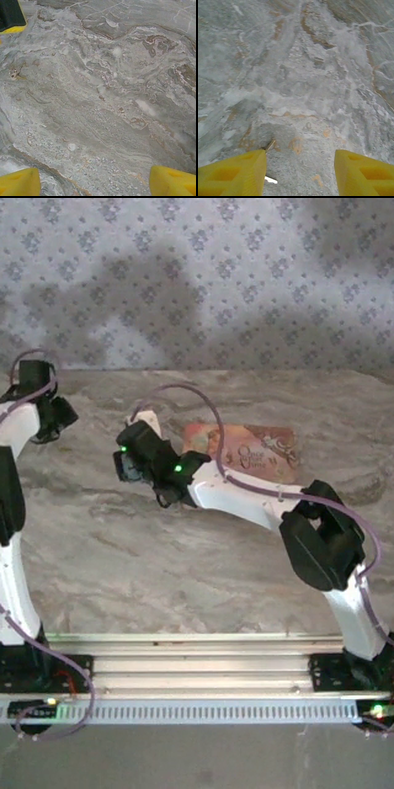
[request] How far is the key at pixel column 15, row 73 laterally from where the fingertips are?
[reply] 0.134 m left, roughly.
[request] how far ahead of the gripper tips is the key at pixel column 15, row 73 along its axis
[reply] 0.233 m ahead.
